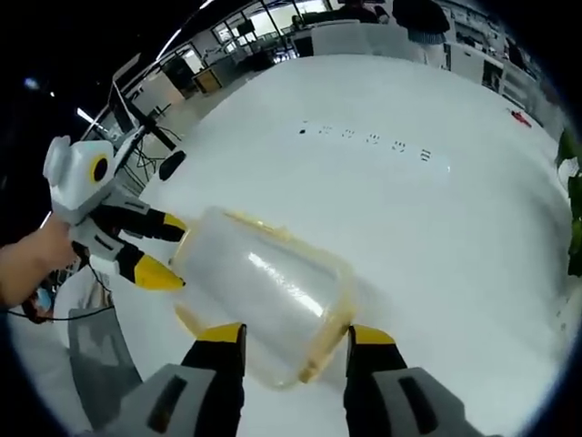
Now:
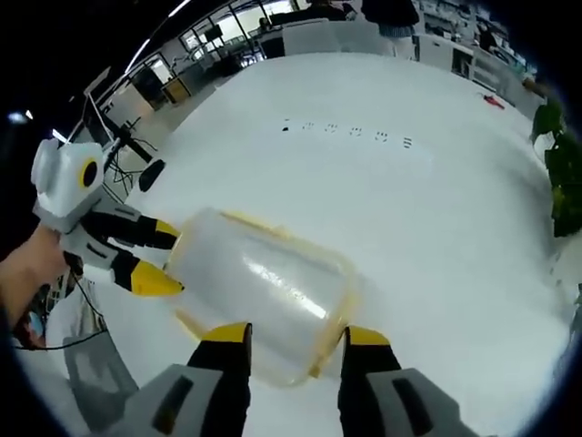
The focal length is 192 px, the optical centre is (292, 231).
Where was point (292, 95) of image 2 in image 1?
[314, 96]
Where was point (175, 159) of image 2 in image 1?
[194, 153]
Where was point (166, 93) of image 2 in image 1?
[197, 83]
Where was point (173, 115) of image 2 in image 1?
[203, 104]
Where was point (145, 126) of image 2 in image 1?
[175, 112]
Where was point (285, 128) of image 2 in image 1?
[303, 131]
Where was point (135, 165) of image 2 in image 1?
[160, 152]
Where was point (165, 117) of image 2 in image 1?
[195, 106]
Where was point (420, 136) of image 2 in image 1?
[441, 148]
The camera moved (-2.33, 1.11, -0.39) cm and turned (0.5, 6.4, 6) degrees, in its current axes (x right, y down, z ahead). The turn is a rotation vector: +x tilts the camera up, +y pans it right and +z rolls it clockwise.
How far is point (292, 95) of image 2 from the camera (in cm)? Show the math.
Match in image 1: (314, 96)
Lens distortion: too large to triangulate
Depth ≈ 37.6 cm
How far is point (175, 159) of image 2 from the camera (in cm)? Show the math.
Match in image 1: (194, 153)
Lens distortion: too large to triangulate
Depth ≈ 40.9 cm
